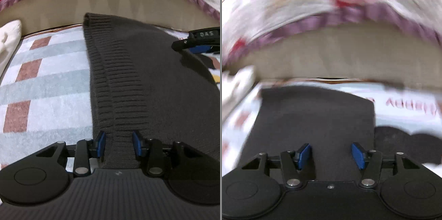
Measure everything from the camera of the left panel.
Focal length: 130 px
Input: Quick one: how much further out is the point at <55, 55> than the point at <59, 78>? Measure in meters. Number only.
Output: 0.037
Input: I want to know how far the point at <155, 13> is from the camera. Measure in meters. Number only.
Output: 0.343
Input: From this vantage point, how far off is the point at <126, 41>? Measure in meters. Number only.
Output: 0.211
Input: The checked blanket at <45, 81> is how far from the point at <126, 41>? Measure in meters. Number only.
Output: 0.185
